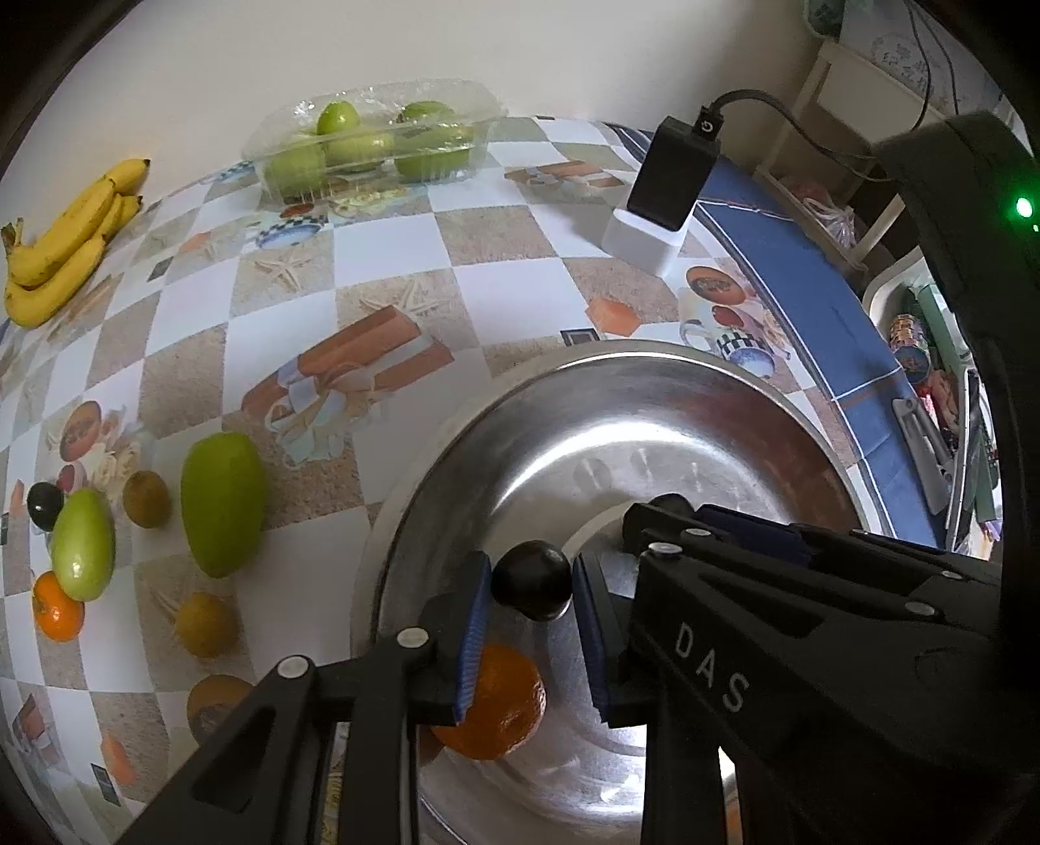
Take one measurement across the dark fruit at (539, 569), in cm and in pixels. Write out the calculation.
Physical size ≈ 2.3 cm
Edge pixels: (519, 610), (552, 545)
Size in pixels = √((552 - 519)² + (610 - 545)²) = 73 px
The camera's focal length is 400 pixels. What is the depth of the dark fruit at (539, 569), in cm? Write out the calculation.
Distance = focal length · physical size / size in pixels = 400 · 2.3 / 73 = 12.6 cm
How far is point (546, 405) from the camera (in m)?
0.152
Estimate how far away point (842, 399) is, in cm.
22.4
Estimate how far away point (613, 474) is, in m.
0.167
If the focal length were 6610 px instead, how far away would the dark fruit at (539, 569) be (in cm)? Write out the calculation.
Distance = focal length · physical size / size in pixels = 6610 · 2.3 / 73 = 208.3 cm
